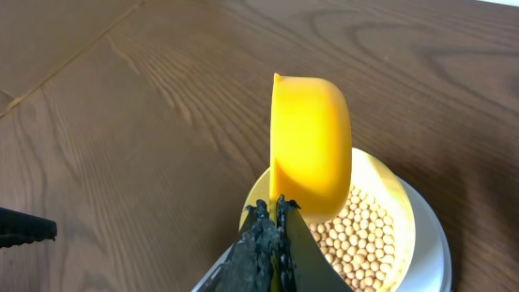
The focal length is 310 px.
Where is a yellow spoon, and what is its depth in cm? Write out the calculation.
Location: (310, 133)
Opposite edges: (309, 222), (312, 78)
Size in pixels = √((312 - 309)² + (222 - 78)²) = 144 px
Actual size ≈ 5.6 cm
Distance = focal length × actual size / size in pixels = 310 × 5.6 / 144 = 12.1 cm
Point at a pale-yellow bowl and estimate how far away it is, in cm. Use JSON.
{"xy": [373, 177], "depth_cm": 22.1}
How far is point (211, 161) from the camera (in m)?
0.38
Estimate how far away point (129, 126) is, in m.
0.50
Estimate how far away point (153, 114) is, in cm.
49.1
